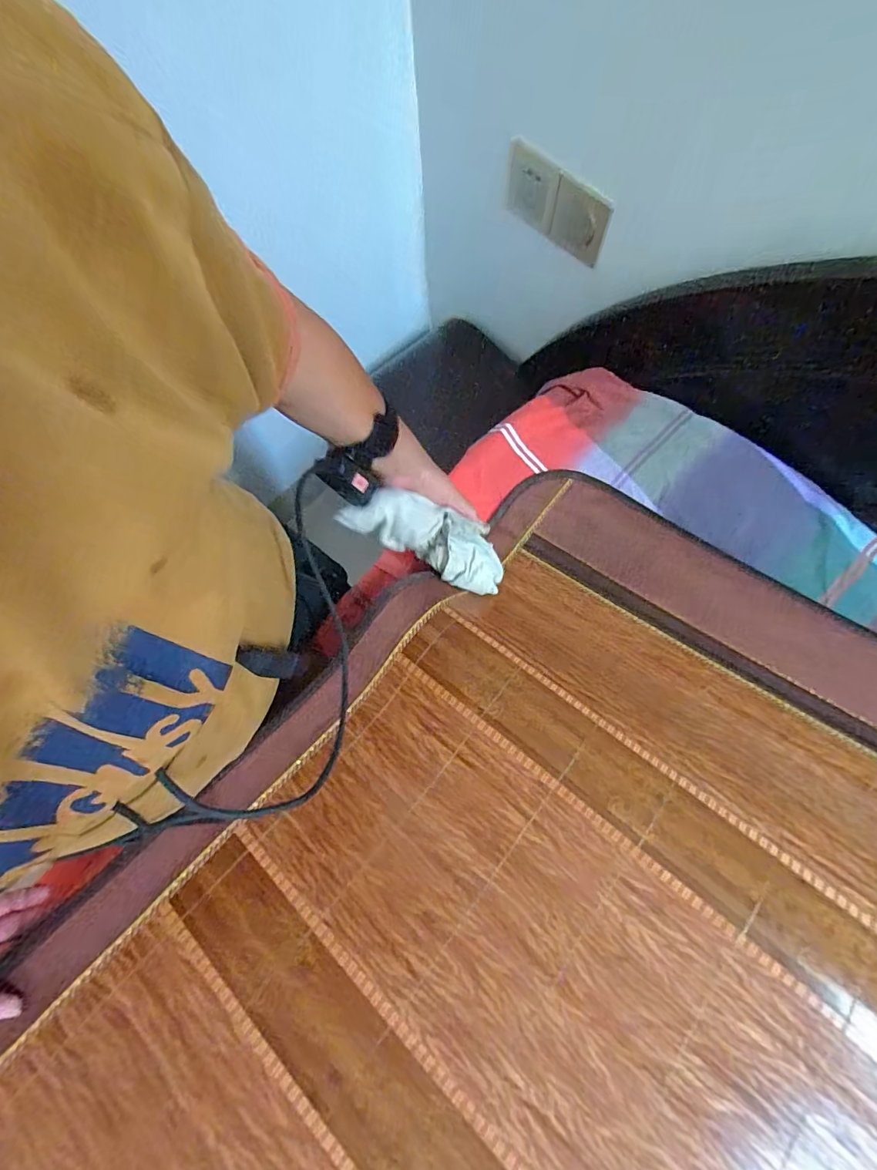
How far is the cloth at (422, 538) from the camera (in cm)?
54.2
